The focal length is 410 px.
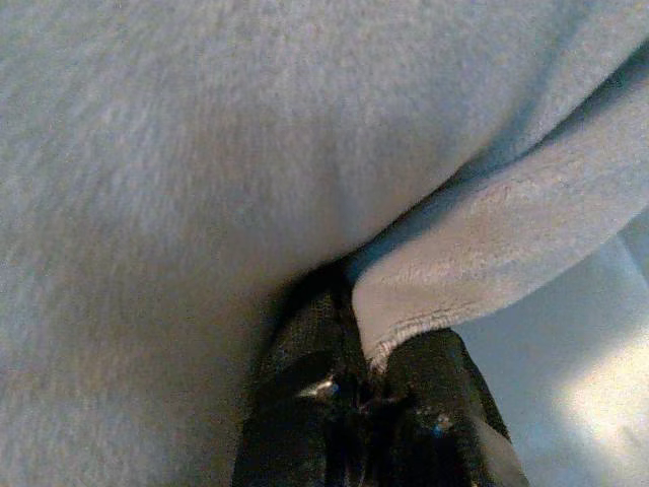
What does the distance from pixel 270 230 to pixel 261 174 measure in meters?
0.010

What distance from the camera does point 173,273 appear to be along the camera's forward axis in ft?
0.198

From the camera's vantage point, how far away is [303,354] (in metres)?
0.065

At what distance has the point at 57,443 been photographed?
60 millimetres

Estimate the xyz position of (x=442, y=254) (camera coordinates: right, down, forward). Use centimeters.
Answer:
(2.0, 0.2, 7.1)

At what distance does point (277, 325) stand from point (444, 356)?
0.094 ft

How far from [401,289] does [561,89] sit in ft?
0.140

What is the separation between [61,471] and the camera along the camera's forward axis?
0.198 feet

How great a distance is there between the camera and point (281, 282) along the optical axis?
73 mm

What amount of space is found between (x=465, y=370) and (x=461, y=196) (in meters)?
0.030

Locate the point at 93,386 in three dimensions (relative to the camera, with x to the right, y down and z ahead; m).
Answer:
(-0.034, 0.021, 0.061)

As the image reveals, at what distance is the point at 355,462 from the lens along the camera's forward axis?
6.2 cm

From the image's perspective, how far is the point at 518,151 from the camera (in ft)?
0.239

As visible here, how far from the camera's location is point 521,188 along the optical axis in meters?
0.071

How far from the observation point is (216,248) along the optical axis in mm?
62

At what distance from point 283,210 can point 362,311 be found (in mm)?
22

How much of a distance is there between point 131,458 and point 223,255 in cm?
3.4

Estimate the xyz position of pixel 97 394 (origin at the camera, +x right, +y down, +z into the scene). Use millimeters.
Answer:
(-34, 23, 62)
